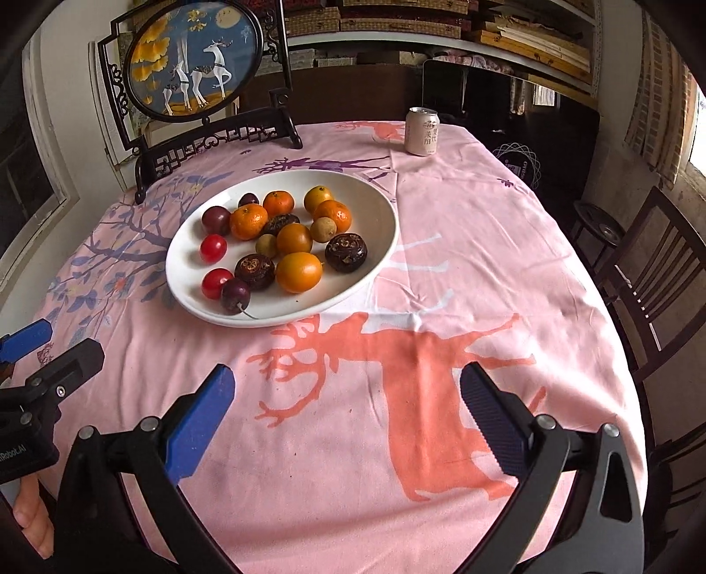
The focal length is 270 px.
1. Estimate the distance from the camera to point x=356, y=203.
32.0cm.
2. Estimate the distance from the camera to point x=150, y=143.
105.3cm.
3. Estimate the distance from the camera to point x=347, y=202.
32.7cm.
